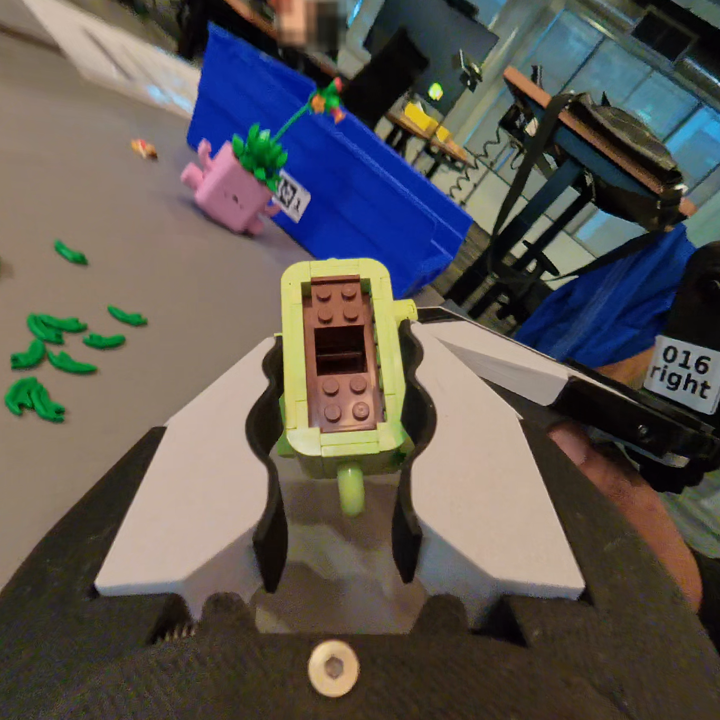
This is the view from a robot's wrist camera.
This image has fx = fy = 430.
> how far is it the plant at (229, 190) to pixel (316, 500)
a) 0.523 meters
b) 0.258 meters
b
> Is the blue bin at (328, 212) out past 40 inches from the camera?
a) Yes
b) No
b
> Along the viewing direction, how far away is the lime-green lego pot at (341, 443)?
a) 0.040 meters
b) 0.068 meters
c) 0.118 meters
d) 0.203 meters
c
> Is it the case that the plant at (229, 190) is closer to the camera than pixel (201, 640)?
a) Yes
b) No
b
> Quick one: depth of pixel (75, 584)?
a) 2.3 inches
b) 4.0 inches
a
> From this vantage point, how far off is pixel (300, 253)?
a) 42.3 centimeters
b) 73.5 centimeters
a
